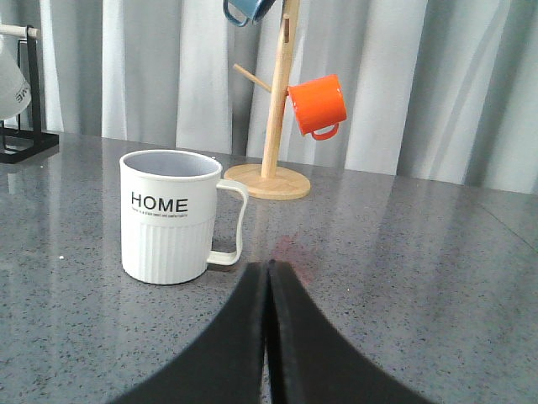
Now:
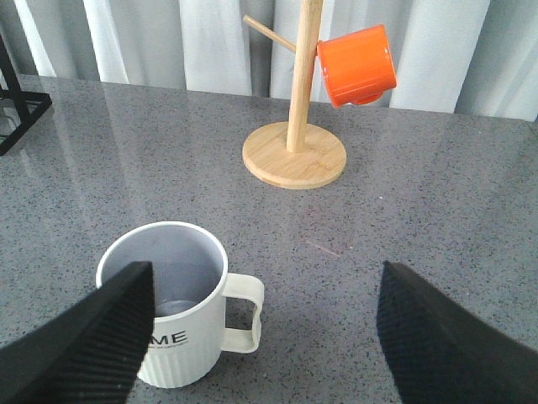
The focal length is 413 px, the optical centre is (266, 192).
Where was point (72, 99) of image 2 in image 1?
[76, 142]
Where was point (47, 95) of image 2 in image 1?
[56, 135]
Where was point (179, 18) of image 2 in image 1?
[177, 90]
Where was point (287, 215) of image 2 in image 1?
[262, 211]
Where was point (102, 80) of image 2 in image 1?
[104, 136]
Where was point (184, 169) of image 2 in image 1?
hidden
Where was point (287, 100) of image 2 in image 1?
[261, 158]
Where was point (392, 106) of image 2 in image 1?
[346, 167]
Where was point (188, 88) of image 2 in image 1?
[177, 147]
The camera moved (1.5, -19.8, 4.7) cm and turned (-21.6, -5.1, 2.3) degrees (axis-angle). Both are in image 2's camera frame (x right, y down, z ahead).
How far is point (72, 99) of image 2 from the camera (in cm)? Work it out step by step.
Match in image 1: (76, 142)
Lens distortion: small
With the camera's turn undone = (76, 142) rotated by (21.6, 5.1, -2.3) degrees = (94, -18)
Parallax in y = -18 - 99 = -117 px
Pixels from centre = -18 - 192 = -210 px
Depth = (focal length · move down - pixels from centre · move ahead) / parallax = (413 · (-19.8) - (-210) · 4.7) / (-117) = (-8177.4 - (-987)) / (-117) = -7190.4 / (-117) = 61.5 cm
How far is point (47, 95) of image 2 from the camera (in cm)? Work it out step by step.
Match in image 1: (56, 135)
Lens distortion: small
With the camera's turn undone = (56, 135) rotated by (21.6, 5.1, -2.3) degrees = (72, -25)
Parallax in y = -25 - 95 = -120 px
Pixels from centre = -25 - 192 = -217 px
Depth = (focal length · move down - pixels from centre · move ahead) / parallax = (413 · (-19.8) - (-217) · 4.7) / (-120) = (-8177.4 - (-1019.9)) / (-120) = -7157.5 / (-120) = 59.6 cm
